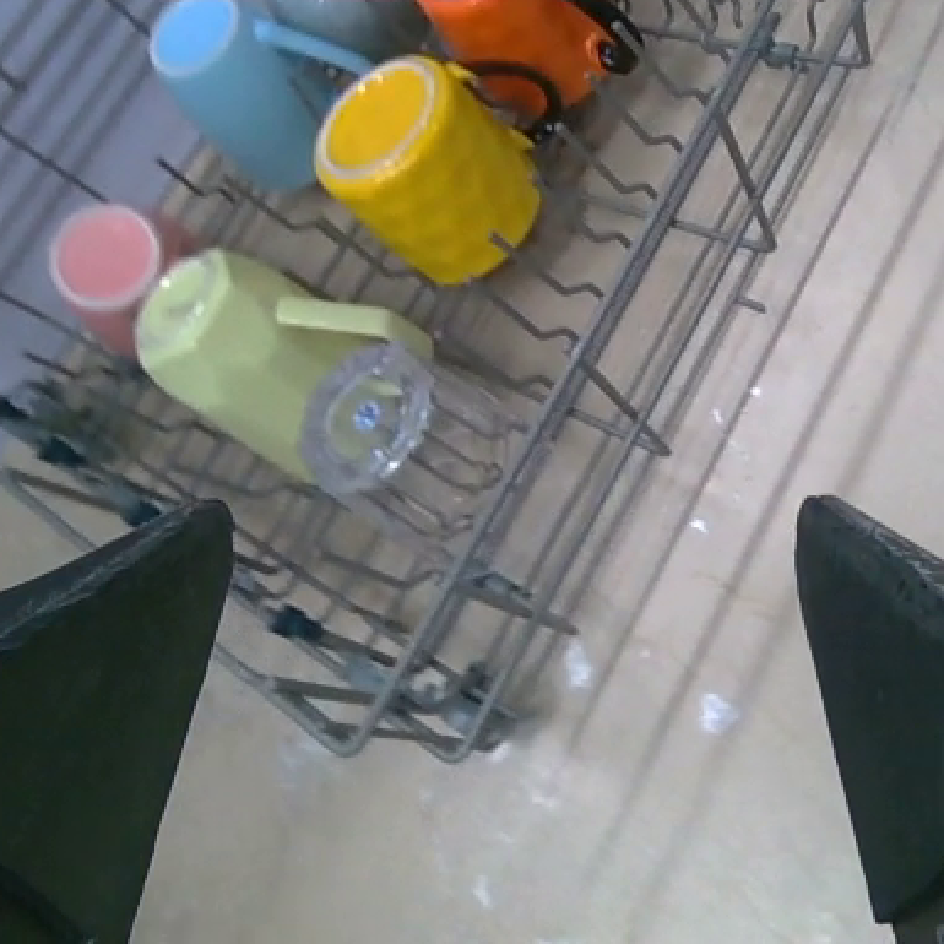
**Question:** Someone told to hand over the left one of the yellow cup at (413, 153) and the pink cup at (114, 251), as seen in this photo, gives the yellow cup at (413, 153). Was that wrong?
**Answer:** yes

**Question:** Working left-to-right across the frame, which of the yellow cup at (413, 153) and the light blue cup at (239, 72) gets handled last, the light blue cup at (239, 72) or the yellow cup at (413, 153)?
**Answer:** the yellow cup

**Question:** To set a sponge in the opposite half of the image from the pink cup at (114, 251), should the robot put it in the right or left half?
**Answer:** right

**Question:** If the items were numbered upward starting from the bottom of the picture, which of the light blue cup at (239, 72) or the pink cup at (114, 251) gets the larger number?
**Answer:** the light blue cup

